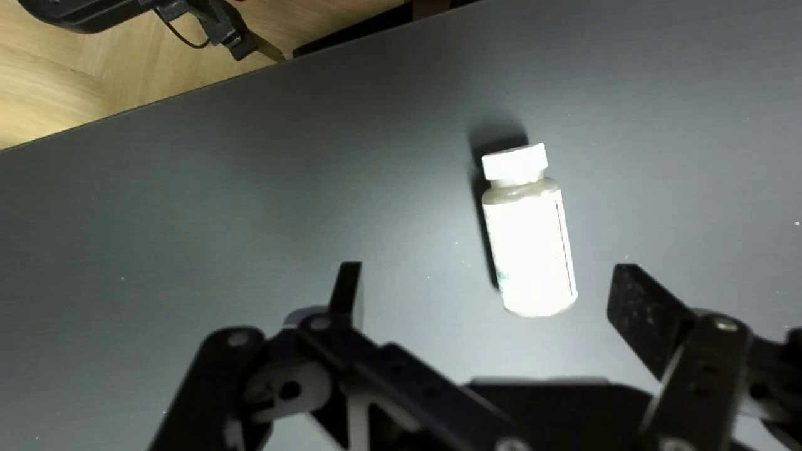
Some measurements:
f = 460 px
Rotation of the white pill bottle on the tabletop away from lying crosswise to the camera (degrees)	76 deg
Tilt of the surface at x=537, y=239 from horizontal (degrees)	1 deg
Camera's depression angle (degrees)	80 deg
